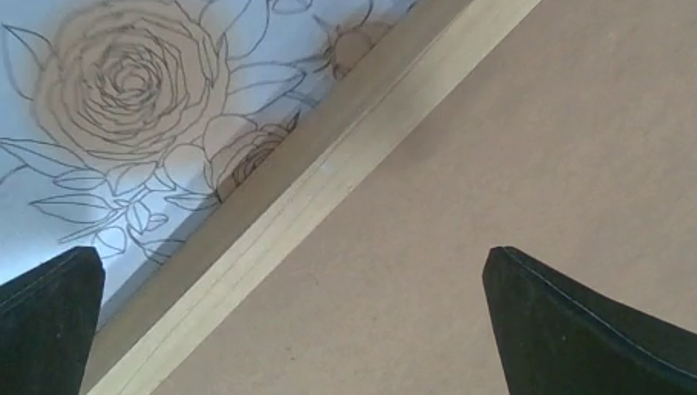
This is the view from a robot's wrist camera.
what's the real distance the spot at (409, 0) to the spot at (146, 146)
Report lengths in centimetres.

The vector from the spot at (409, 0) to the spot at (146, 146) has a length of 7.2 cm.

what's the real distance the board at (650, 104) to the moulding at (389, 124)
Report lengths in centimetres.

The vector from the board at (650, 104) to the moulding at (389, 124) has a length of 10.3 cm.

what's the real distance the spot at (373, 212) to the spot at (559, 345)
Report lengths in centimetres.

The vector from the spot at (373, 212) to the spot at (559, 345) has a length of 8.3 cm.

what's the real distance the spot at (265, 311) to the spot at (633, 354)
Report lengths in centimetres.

The vector from the spot at (265, 311) to the spot at (633, 354) has a length of 11.6 cm.

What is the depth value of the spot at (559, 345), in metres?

The spot at (559, 345) has a depth from the camera of 0.110 m.

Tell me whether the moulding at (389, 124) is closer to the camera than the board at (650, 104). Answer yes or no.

Yes

